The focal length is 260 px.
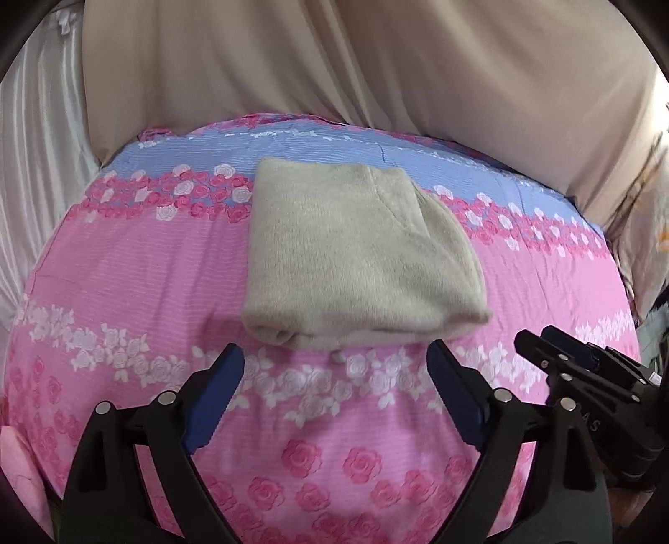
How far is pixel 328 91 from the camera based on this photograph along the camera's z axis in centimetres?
46.2

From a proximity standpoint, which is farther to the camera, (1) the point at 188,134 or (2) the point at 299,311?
(1) the point at 188,134

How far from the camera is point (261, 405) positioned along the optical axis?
0.209 m

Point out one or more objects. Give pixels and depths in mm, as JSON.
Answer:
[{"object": "pink-and-blue rose-print bedsheet", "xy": [325, 452], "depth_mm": 193}, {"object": "cream fleece garment", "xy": [360, 255], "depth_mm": 217}]

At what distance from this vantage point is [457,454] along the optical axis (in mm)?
196

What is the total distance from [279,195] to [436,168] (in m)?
0.358

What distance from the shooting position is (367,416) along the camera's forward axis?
8.50 inches

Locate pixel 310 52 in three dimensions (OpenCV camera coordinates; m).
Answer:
(-0.044, -0.440, 0.370)

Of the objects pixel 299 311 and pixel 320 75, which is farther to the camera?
pixel 320 75

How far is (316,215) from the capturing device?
9.85 inches

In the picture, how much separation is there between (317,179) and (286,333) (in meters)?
0.205

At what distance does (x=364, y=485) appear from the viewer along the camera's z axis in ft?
0.581

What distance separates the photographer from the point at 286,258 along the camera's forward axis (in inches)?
8.41

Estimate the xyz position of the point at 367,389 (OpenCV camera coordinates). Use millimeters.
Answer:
(33, 111, 230)

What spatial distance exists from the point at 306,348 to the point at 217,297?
4.56 inches

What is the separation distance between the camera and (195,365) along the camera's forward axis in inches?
8.62

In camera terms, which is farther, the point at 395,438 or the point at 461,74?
the point at 461,74

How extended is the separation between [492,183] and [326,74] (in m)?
0.435
